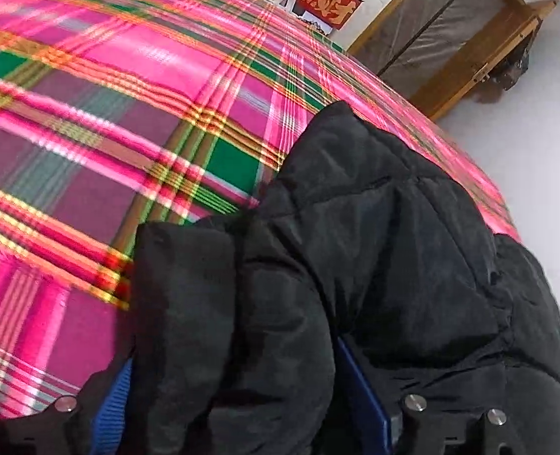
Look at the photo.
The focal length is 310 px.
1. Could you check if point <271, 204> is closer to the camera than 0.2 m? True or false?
True
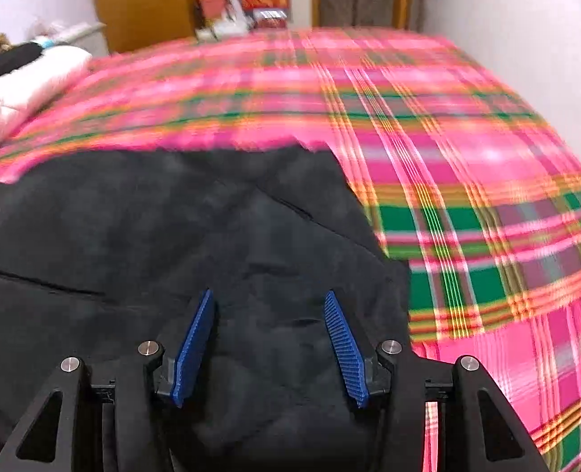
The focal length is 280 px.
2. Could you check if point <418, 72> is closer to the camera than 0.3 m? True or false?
False
